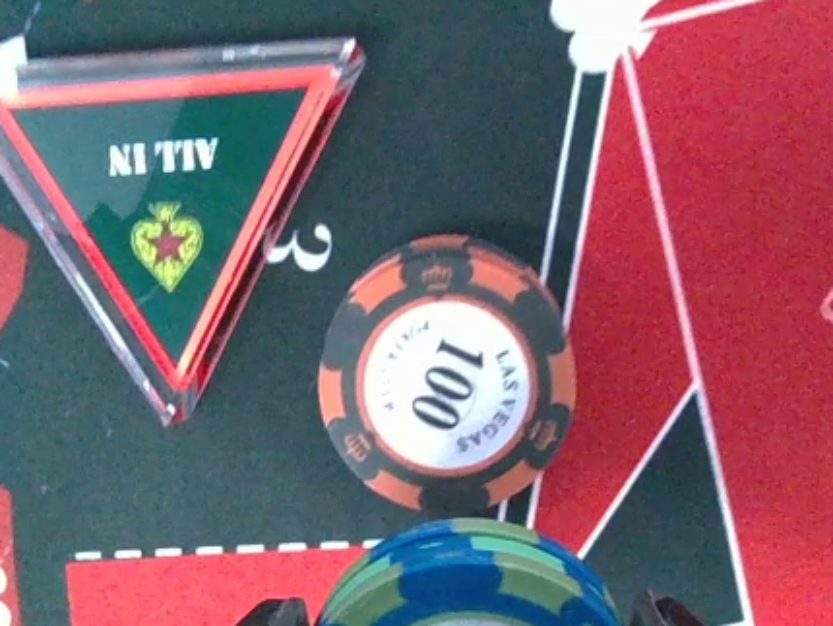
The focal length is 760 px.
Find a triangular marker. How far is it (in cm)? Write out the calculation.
Pixel: (155, 167)
Endpoints: (52, 255), (361, 58)
Span in pixels = √((361 - 52)² + (255 - 58)²) = 366 px
Real span ≈ 6.3 cm
Depth = focal length · real span / span in pixels = 760 · 6.3 / 366 = 13.1 cm
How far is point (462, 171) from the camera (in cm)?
12.8
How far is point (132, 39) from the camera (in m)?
0.130
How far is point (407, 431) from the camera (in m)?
0.118
